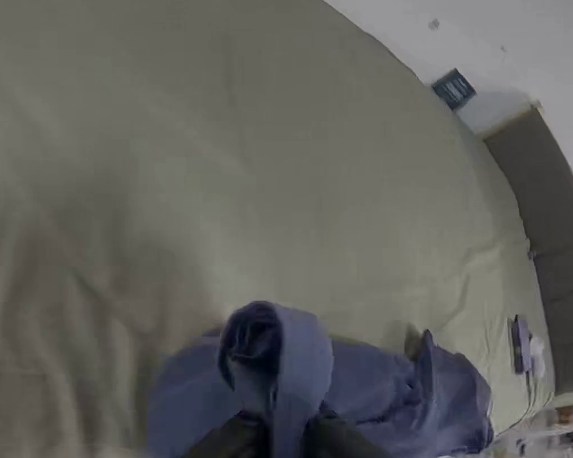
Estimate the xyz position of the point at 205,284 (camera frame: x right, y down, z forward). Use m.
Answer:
(-0.070, 0.047, 0.267)

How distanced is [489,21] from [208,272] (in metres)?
1.268

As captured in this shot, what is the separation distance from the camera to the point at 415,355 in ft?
1.279

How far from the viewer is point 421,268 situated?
478 millimetres

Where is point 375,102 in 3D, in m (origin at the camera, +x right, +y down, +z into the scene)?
(0.187, -0.276, 0.643)

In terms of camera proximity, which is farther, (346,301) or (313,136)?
(313,136)

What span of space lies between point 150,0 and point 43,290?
0.437 meters

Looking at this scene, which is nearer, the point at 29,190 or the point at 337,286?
the point at 29,190

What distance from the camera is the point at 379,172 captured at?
515 millimetres

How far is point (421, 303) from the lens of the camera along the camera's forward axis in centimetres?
44.5

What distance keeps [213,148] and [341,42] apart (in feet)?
1.884

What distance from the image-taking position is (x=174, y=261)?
25.9 cm

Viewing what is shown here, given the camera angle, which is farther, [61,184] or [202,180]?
[202,180]

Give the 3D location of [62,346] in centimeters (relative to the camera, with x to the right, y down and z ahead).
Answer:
(-16.2, 7.9, 18.2)

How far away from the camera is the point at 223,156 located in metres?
0.334

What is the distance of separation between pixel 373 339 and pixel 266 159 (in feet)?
0.814

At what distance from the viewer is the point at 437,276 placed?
50.3cm

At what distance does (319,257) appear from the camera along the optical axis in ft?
1.166

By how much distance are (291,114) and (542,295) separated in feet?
3.289

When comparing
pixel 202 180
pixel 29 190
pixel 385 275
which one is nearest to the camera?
pixel 29 190

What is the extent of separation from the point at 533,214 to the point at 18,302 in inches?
53.15

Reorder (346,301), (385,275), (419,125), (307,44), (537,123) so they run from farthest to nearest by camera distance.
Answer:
(537,123) > (419,125) > (307,44) > (385,275) > (346,301)

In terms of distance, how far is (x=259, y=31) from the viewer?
50.3cm
